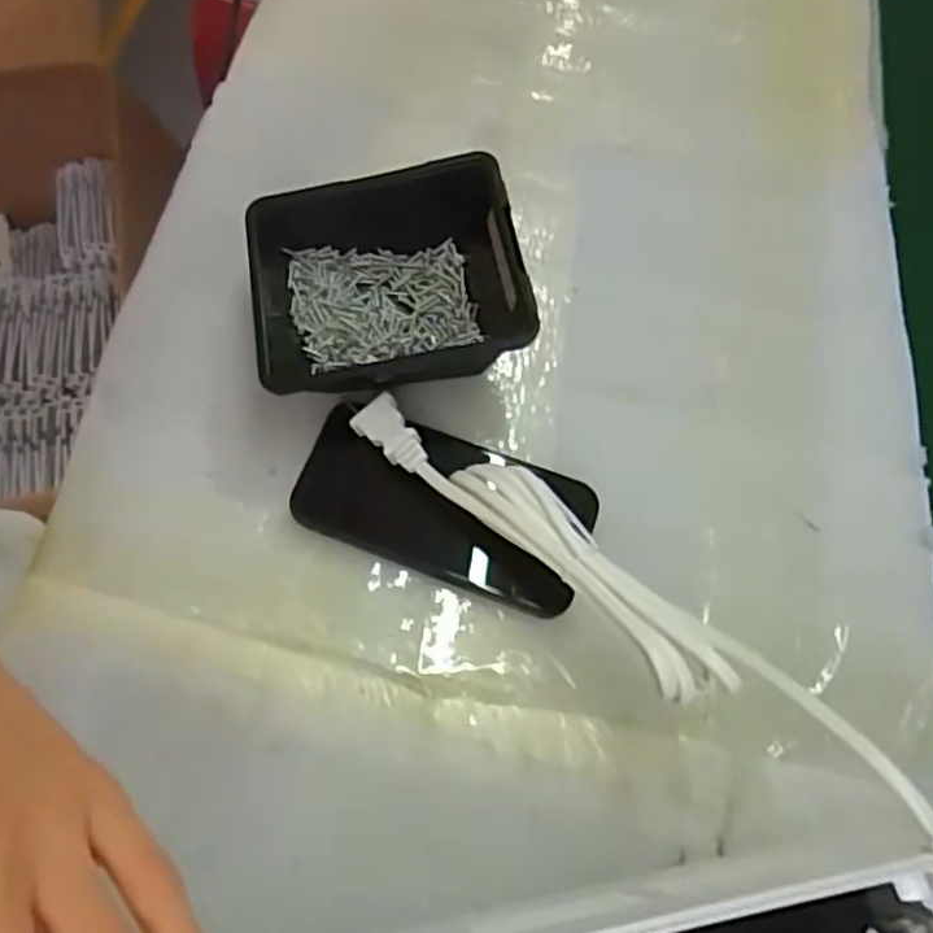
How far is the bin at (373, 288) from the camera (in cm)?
42.9
